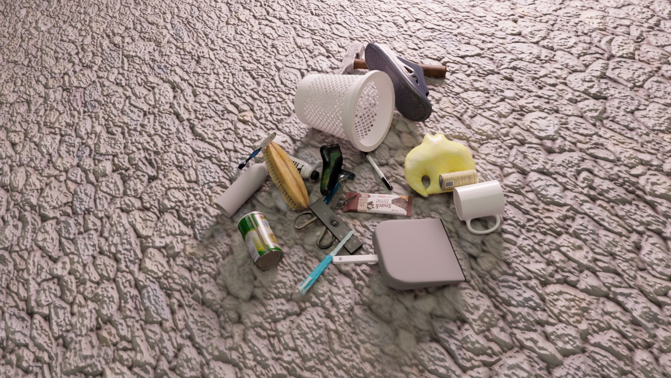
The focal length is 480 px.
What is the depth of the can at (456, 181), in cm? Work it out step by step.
Edge pixels: (438, 183), (478, 177)
Physical size across the view ≈ 8.9 cm
Apparent size = √((478 − 438)² + (183 − 177)²) = 40 px
Distance from the camera = focal length × physical size ÷ apparent size = 480 × 8.9 ÷ 40 = 106.8 cm
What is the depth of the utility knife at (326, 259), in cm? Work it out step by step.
Edge pixels: (351, 230), (300, 293)
Physical size across the view ≈ 17.7 cm
Apparent size = √((351 − 300)² + (293 − 230)²) = 81 px
Distance from the camera = focal length × physical size ÷ apparent size = 480 × 17.7 ÷ 81 = 104.9 cm
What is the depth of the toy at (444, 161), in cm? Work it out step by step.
Edge pixels: (415, 191), (462, 144)
Physical size across the view ≈ 15.7 cm
Apparent size = √((462 − 415)² + (191 − 144)²) = 66 px
Distance from the camera = focal length × physical size ÷ apparent size = 480 × 15.7 ÷ 66 = 114.2 cm
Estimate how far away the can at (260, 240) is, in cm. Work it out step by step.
Edge pixels: (247, 213), (272, 267)
Physical size across the view ≈ 13.3 cm
Apparent size = √((272 − 247)² + (267 − 213)²) = 60 px
Distance from the camera = focal length × physical size ÷ apparent size = 480 × 13.3 ÷ 60 = 106.4 cm
